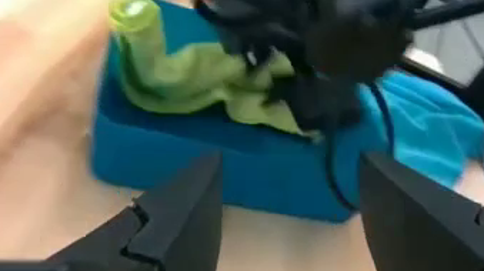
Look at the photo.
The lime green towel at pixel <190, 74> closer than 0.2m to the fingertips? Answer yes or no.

No.

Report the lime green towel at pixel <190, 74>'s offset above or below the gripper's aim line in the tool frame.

Down: 0.059m.

